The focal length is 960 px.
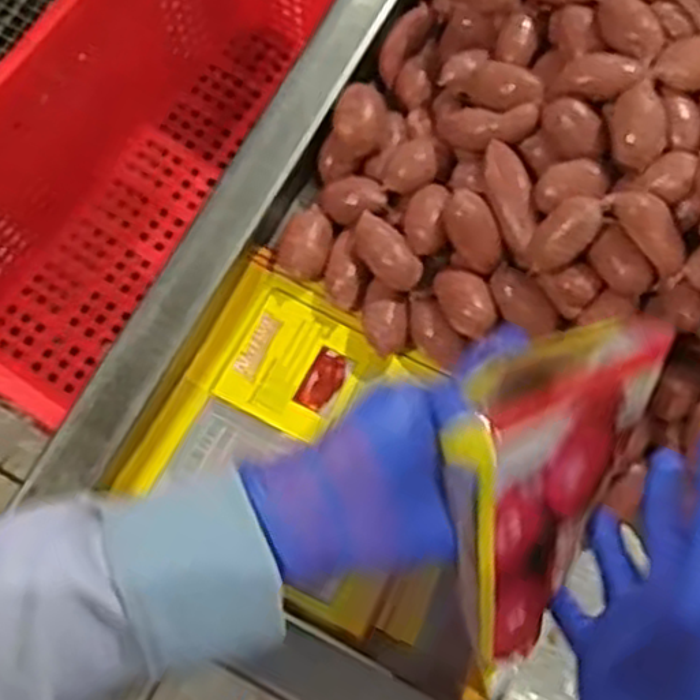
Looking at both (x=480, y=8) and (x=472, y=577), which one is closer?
(x=472, y=577)

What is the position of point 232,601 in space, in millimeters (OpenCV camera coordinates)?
(-48, 103, 404)

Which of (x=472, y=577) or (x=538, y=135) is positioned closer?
(x=472, y=577)

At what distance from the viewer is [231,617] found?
0.406m

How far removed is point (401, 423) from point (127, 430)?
0.231 metres

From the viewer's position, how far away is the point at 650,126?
553 mm

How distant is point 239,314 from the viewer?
25.05 inches

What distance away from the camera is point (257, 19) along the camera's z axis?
107.5 cm

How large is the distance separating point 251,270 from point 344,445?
0.258 metres

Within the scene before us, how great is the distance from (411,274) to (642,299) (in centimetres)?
14.6

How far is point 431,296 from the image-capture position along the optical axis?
62.5 centimetres

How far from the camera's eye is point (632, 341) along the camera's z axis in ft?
1.626

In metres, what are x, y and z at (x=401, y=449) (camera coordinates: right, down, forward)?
(0.023, 0.043, 0.419)

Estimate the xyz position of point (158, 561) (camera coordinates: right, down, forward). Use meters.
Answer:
(-0.076, 0.084, 0.394)

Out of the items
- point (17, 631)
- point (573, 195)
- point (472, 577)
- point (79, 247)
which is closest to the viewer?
point (17, 631)

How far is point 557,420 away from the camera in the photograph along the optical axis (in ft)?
1.471

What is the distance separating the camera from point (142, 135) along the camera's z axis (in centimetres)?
104.0

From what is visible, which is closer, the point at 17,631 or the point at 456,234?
the point at 17,631

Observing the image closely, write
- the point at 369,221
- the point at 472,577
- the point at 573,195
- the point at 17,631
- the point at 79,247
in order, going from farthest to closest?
the point at 79,247
the point at 369,221
the point at 573,195
the point at 472,577
the point at 17,631

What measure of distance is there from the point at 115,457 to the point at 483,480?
256mm

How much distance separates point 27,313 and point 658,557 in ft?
2.420

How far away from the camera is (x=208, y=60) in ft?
3.490

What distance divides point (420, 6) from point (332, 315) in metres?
0.238
